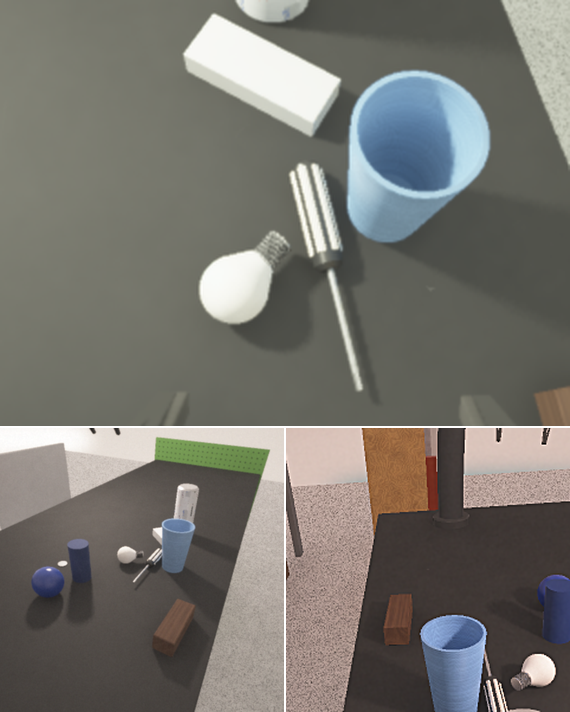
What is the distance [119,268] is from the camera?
393 millimetres

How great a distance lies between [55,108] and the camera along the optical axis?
42.8 centimetres

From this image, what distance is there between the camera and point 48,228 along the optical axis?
0.401m

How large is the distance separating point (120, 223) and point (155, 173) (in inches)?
1.47

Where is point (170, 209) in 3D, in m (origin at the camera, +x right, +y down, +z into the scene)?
(-0.070, -0.001, 0.406)

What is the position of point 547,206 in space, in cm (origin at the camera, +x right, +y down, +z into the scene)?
(16.9, -0.4, 41.2)

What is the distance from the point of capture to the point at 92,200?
407mm

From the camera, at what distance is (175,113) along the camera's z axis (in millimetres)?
428

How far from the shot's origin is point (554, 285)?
0.394 meters

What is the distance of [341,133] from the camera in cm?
42.6

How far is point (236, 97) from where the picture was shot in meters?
0.433

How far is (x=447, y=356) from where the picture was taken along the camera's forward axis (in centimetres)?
37.9

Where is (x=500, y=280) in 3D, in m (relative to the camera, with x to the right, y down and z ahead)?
(0.133, 0.042, 0.395)
